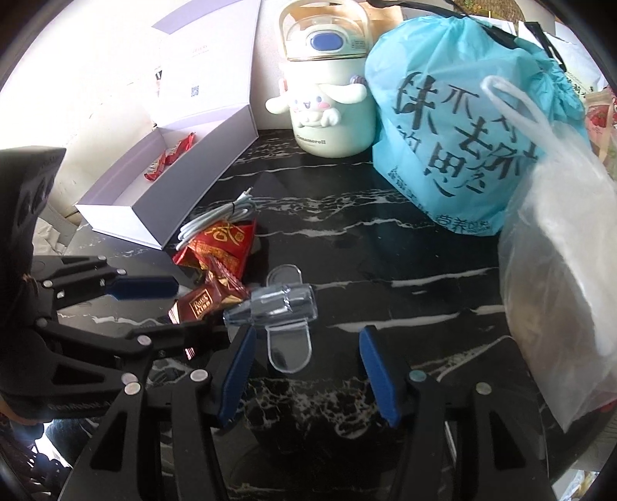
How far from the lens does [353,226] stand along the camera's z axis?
18.9cm

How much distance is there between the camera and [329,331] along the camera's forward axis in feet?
0.472

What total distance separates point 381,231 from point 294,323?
0.335 ft

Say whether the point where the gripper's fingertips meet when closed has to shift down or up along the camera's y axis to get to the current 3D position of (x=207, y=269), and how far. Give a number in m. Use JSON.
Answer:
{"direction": "up", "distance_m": 0.034}

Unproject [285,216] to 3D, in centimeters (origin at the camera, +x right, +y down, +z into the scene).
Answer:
(-1.9, -4.5, 20.7)

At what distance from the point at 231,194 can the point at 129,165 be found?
0.265 metres

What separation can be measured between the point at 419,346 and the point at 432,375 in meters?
0.020

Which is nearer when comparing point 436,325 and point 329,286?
point 436,325

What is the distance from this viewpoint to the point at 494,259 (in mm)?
151

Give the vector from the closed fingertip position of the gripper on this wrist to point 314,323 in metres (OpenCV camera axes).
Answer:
(0.003, 0.000, 0.019)

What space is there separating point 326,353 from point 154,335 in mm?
100

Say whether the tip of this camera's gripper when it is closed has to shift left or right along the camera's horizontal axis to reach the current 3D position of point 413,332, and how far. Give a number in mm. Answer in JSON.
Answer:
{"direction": "right", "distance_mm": 65}

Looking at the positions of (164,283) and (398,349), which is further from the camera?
(164,283)

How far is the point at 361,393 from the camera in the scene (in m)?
0.119

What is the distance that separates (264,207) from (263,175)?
0.058 meters

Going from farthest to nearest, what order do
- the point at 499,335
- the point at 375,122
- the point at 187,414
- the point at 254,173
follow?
the point at 254,173
the point at 375,122
the point at 499,335
the point at 187,414

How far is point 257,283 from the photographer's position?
17.0cm

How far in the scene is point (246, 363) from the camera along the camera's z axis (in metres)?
0.098

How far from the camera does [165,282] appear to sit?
6.09 inches

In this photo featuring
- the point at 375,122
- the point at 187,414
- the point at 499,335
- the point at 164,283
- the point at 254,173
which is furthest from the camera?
the point at 254,173

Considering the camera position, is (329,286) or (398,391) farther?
(329,286)

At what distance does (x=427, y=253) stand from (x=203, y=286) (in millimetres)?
167

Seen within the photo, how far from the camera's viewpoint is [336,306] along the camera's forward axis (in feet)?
0.501

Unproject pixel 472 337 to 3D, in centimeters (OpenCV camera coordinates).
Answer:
(10.9, 4.7, 12.3)

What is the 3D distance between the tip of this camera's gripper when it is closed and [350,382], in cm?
3.9

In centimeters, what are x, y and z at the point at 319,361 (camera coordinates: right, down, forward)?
(0.7, 5.7, 13.4)

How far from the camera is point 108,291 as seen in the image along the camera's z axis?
0.390ft
